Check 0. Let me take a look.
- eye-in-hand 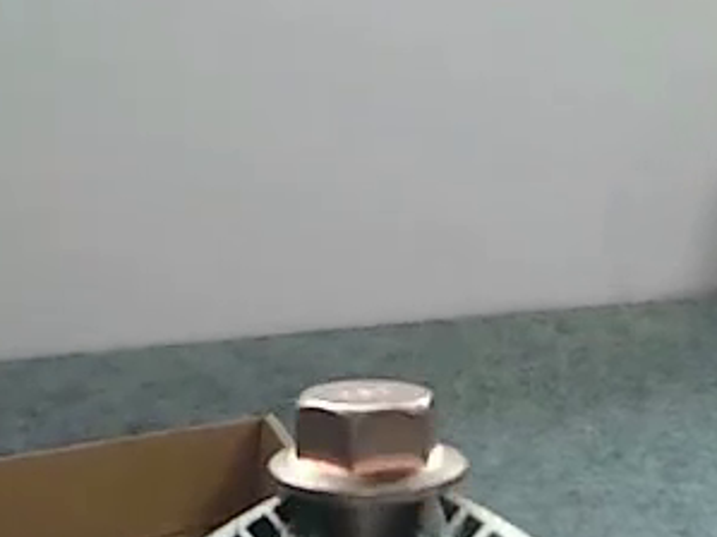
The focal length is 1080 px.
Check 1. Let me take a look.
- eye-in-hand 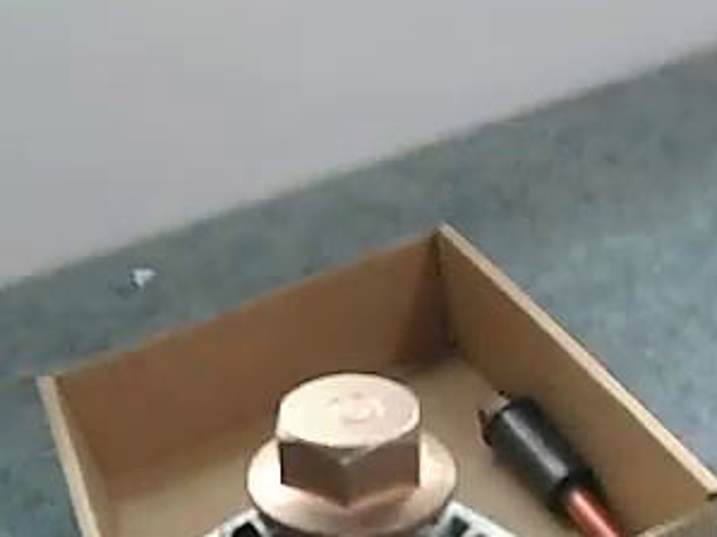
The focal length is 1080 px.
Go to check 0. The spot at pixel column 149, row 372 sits 54.3 centimetres from the camera.
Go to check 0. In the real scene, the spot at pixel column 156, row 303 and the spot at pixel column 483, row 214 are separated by 19.4 centimetres, point to point.
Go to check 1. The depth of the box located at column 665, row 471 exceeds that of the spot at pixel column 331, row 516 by 18.2 centimetres.
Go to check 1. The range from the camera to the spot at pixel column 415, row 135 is 54.9 centimetres.
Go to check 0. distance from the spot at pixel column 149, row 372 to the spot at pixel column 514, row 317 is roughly 23.3 centimetres
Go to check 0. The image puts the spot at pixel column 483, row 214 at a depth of 62.5 centimetres.
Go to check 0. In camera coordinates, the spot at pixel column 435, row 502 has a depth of 11.5 centimetres.
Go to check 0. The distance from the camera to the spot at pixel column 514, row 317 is 66.0 centimetres.
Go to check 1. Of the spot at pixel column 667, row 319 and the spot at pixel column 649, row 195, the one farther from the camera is the spot at pixel column 649, row 195.
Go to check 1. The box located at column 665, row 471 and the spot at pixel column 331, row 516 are 20.4 centimetres apart.
